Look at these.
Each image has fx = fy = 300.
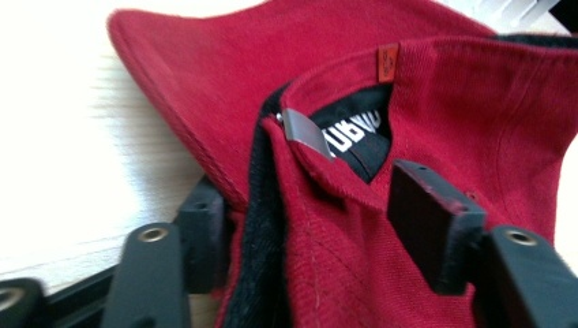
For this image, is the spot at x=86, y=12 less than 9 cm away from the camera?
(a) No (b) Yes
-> (a) No
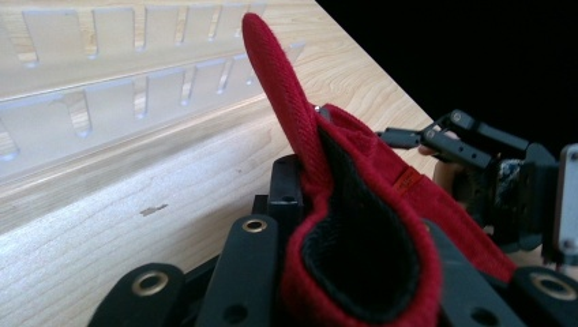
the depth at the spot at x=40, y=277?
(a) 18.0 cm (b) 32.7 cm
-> (a) 18.0 cm
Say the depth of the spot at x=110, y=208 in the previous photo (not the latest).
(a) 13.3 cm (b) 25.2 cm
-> (a) 13.3 cm
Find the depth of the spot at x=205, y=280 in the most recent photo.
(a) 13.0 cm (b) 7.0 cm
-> (b) 7.0 cm
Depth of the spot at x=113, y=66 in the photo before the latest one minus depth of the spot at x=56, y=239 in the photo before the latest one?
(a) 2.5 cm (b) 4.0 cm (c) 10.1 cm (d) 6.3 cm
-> (d) 6.3 cm
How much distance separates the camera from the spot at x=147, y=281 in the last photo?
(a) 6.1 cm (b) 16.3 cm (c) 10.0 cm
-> (a) 6.1 cm
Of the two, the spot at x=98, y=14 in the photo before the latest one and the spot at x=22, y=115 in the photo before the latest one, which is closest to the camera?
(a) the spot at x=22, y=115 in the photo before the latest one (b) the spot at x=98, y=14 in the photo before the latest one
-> (a) the spot at x=22, y=115 in the photo before the latest one
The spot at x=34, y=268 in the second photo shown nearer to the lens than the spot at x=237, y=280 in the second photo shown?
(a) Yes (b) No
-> (b) No
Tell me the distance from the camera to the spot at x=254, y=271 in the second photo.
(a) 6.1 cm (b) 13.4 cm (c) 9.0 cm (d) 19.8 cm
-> (a) 6.1 cm
